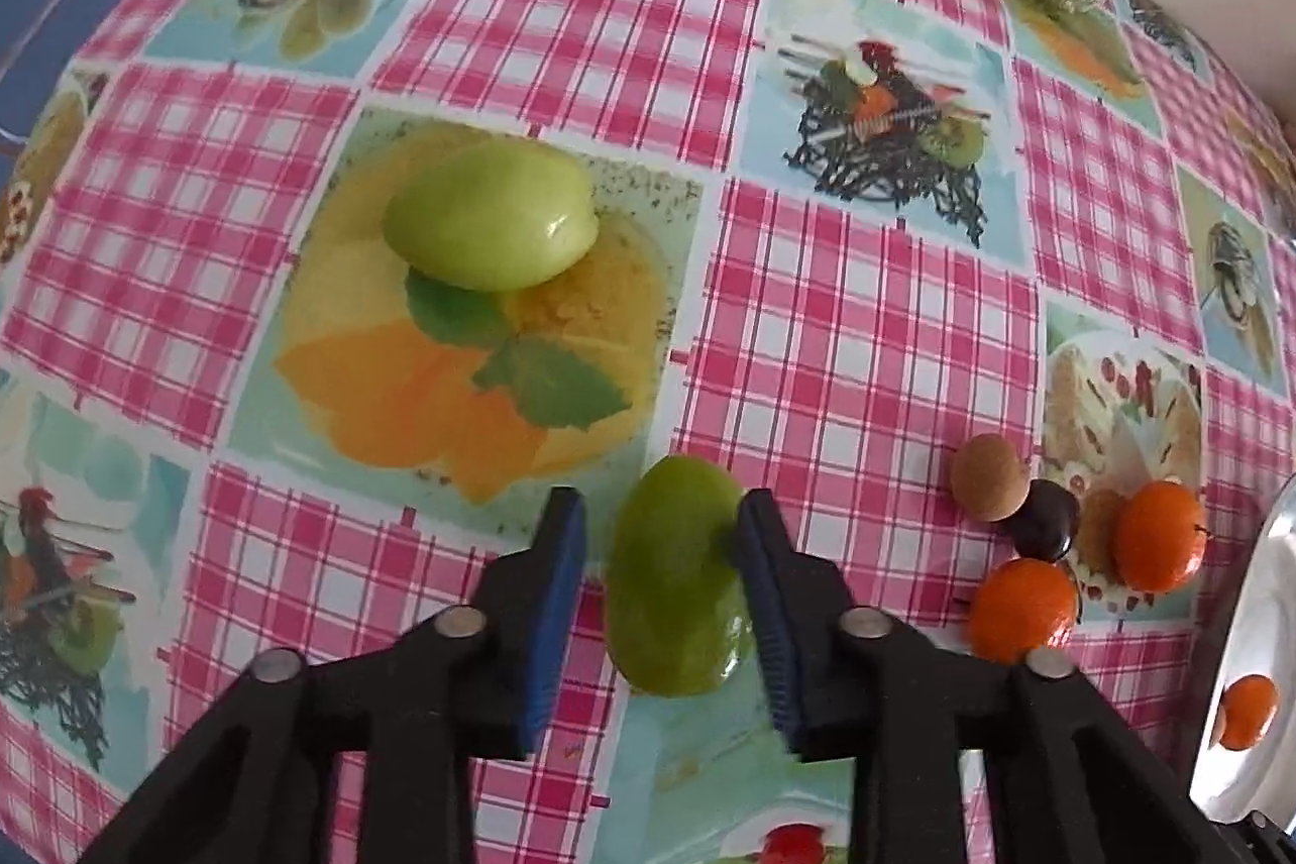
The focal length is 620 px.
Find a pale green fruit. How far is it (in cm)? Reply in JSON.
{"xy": [491, 215], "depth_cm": 13.6}
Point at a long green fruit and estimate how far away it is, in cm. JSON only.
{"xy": [678, 587], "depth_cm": 11.8}
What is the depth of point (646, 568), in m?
0.121
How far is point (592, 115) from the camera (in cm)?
18.5
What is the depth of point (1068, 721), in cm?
5.3
